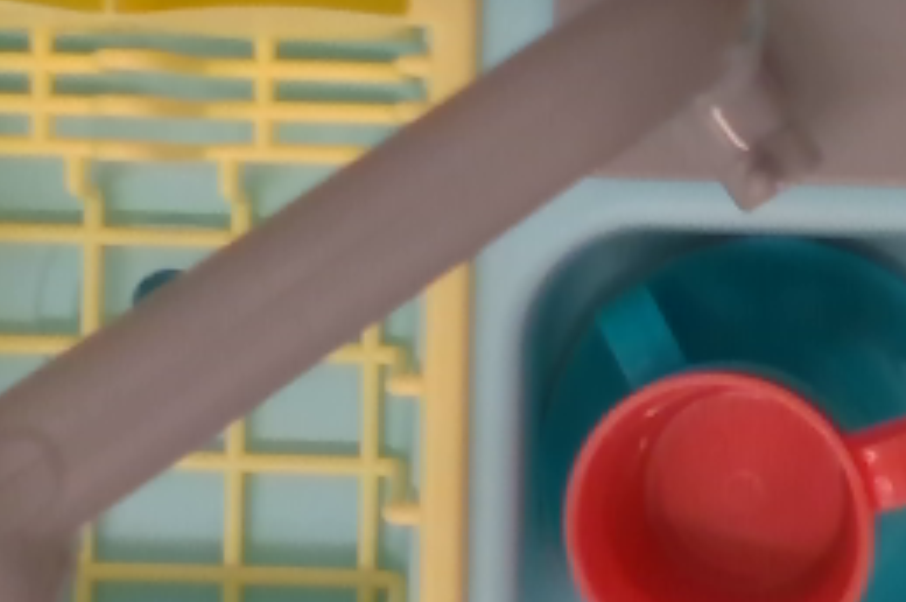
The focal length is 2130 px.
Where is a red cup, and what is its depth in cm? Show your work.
Position in the image: (722, 505)
Edge pixels: (566, 496), (872, 555)
Apparent size = √((872 − 566)² + (555 − 496)²) = 312 px
Actual size ≈ 5.9 cm
Distance = focal length × actual size / apparent size = 2130 × 5.9 / 312 = 40.3 cm
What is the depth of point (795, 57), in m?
0.39
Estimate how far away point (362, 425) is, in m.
0.47
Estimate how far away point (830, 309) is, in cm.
46.1
